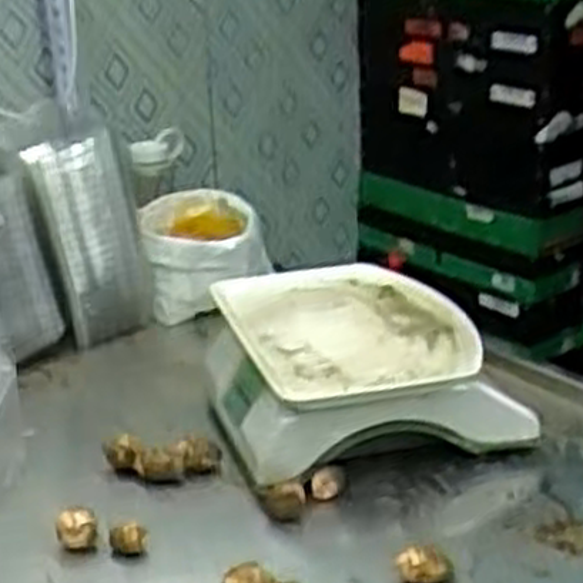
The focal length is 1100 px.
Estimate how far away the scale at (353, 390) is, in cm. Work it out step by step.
Edge pixels: (232, 452), (529, 408)
True size ≈ 32.0 cm
Size in pixels = sqrt((529 - 232)^2 + (452 - 408)^2) = 300 px
Distance from the camera = focal length * true size / size in pixels = 1100 * 32.0 / 300 = 117.3 cm
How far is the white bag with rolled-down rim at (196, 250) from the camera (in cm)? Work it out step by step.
Edge pixels: (179, 191), (210, 312)
True size ≈ 17.4 cm
Size in pixels = sqrt((210 - 179)^2 + (312 - 191)^2) = 125 px
Distance from the camera = focal length * true size / size in pixels = 1100 * 17.4 / 125 = 153.1 cm
